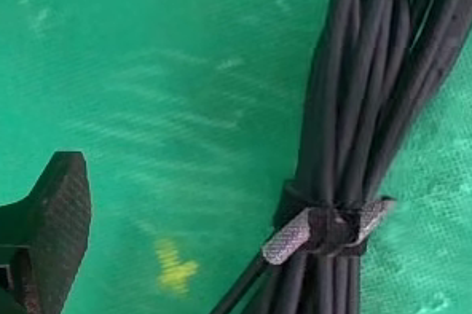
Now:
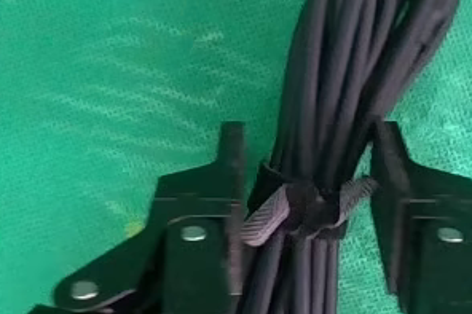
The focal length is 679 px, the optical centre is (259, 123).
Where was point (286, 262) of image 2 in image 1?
[310, 278]
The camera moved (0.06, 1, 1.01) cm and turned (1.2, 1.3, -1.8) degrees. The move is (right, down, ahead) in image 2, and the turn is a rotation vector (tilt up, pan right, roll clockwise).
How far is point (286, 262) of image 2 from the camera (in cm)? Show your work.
Match in image 1: (310, 278)
Lens distortion: small
Corrected for the turn = (310, 278) rotated by (-1.2, -1.3, 1.8) degrees = (290, 294)
Parallax in y = 294 - 262 = 32 px
Pixels from centre = 294 - 123 = 171 px
Depth = (focal length · move down - pixels from centre · move ahead) / parallax = (679 · 1 - 171 · 1.01) / 32 = (679 - 172.71) / 32 = 506.29 / 32 = 15.8 cm
